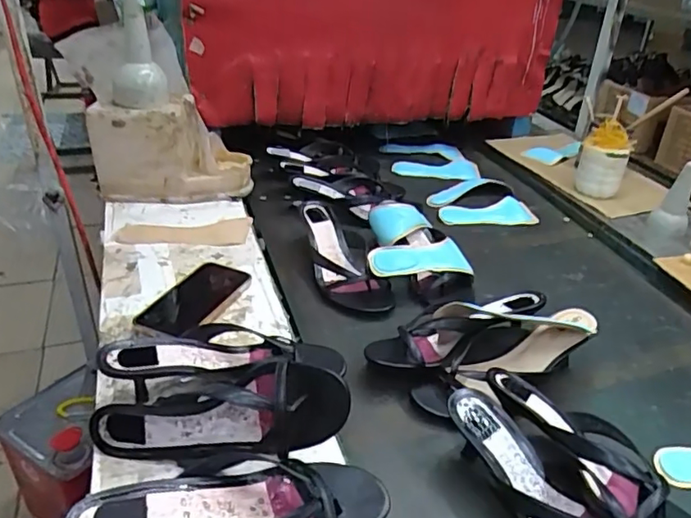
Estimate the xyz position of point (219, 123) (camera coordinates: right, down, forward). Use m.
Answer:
(-0.251, -0.272, 1.155)

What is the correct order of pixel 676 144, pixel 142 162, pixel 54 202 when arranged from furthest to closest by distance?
pixel 676 144
pixel 54 202
pixel 142 162

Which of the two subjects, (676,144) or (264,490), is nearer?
(264,490)

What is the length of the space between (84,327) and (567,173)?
3.724 ft

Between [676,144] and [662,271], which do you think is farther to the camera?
[676,144]

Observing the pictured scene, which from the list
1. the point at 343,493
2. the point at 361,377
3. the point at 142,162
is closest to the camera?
the point at 343,493

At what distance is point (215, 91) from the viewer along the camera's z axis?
113.0cm

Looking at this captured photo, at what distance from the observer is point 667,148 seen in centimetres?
226.1

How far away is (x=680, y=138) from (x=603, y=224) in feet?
5.00

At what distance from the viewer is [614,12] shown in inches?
54.68

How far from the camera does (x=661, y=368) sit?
73.6cm

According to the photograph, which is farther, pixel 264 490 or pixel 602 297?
pixel 602 297

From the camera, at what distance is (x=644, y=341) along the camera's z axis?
788 mm

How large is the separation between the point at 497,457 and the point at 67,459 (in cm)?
85.4

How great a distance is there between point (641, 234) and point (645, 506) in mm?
684

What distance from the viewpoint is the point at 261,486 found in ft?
1.72

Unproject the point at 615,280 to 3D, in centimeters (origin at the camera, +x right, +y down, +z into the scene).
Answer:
(46.0, 3.7, 93.1)

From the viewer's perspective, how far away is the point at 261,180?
1.16 m

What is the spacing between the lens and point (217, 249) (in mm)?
886

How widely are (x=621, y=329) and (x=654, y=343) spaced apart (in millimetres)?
47

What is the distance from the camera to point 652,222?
1.04m

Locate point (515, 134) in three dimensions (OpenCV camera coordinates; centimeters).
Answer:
(44.4, -32.7, 144.6)

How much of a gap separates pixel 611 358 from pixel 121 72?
88.1 centimetres
